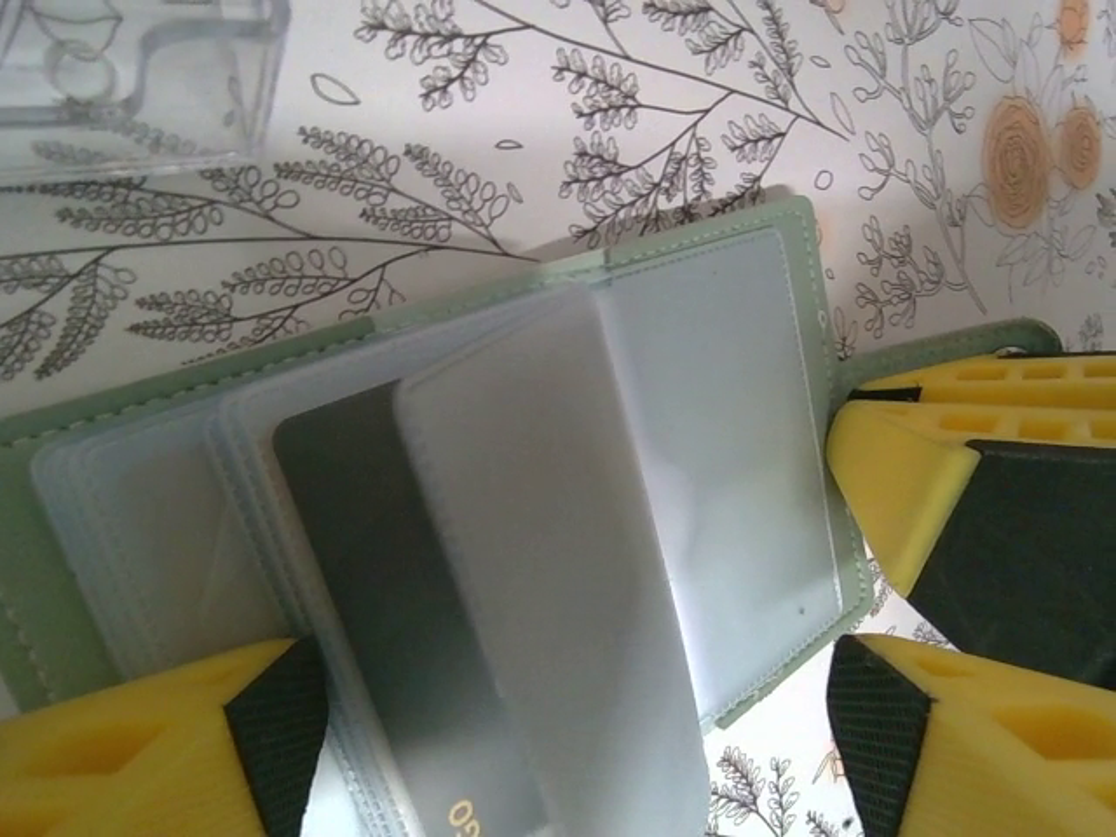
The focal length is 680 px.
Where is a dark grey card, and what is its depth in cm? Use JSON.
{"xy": [375, 595], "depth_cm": 9.3}
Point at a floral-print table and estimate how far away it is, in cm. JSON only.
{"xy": [698, 105], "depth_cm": 13.7}
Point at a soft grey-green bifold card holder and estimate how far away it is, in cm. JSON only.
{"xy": [715, 438], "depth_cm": 14.2}
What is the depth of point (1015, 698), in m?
0.07
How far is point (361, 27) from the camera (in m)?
0.10
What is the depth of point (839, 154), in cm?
16.0
